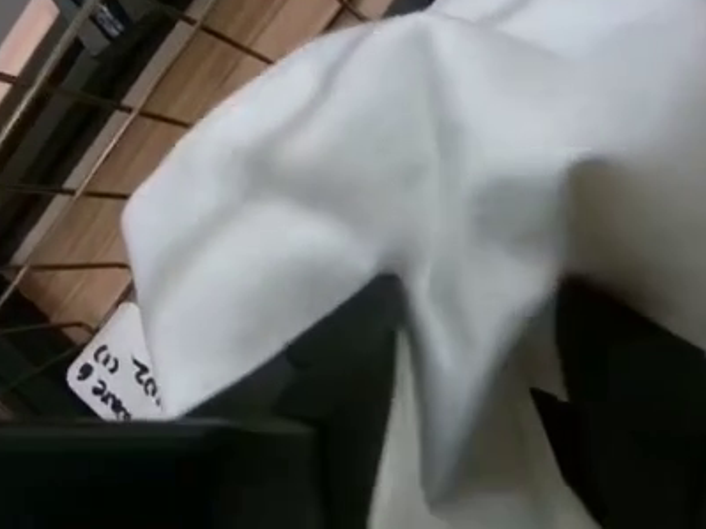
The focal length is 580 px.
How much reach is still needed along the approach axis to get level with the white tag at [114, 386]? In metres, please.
~0.062 m
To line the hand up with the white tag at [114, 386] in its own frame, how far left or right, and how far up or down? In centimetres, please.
left: 11.7 cm, then down: 6.3 cm
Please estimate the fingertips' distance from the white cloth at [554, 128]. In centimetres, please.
~4.1 cm
